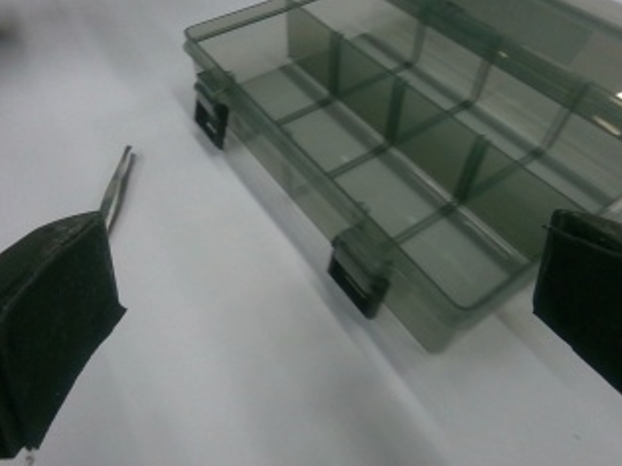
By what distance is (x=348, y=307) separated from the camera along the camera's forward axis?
6.87 inches

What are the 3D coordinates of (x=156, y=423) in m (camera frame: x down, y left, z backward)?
(0.067, 0.054, -0.149)

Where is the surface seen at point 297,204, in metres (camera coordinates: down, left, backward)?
(-0.013, 0.007, -0.201)

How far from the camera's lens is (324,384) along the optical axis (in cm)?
15.7

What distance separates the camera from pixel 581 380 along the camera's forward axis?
15.9cm

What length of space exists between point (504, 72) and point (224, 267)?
0.174 meters

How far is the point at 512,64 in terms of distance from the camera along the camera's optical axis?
0.220m

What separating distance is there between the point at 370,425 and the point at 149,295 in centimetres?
10.1

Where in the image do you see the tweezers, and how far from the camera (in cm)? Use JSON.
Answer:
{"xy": [115, 184], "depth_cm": 20.8}

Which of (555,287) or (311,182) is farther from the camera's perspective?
(311,182)

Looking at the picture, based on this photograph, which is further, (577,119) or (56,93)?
(56,93)

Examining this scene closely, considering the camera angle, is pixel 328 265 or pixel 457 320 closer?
pixel 457 320

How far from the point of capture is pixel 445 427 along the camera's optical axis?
0.149 metres

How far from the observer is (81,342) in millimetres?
75

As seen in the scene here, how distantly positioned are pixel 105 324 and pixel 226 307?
9.2 centimetres

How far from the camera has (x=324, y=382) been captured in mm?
157

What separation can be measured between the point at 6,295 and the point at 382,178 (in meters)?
0.177

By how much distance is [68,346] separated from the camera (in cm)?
7.1
